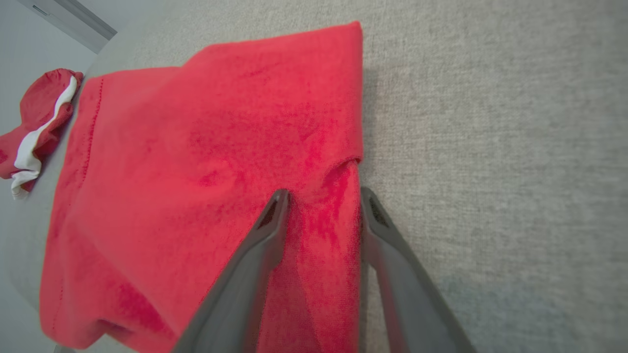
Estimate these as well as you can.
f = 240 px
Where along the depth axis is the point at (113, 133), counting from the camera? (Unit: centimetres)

14.0 cm

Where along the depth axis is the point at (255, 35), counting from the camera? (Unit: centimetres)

17.6 cm

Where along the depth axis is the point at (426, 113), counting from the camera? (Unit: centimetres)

10.0 cm

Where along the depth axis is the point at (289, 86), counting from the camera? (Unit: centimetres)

10.5 cm

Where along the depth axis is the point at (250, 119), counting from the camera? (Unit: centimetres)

10.8 cm

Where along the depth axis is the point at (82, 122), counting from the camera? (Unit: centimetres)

17.1 cm

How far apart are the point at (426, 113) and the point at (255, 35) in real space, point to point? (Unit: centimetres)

14.0 cm

